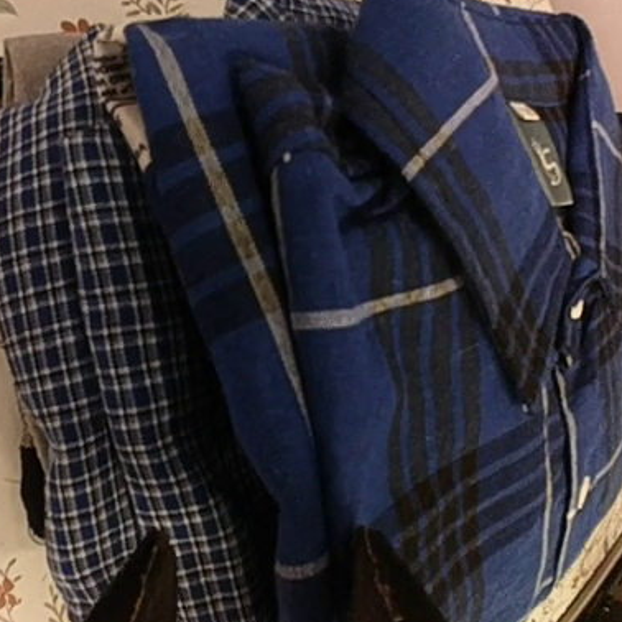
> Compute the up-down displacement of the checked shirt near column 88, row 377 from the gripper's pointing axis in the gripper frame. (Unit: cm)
up: 1.4 centimetres
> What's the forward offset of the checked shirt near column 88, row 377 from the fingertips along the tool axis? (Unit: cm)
about 3.5 centimetres
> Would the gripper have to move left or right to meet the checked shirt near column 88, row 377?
left
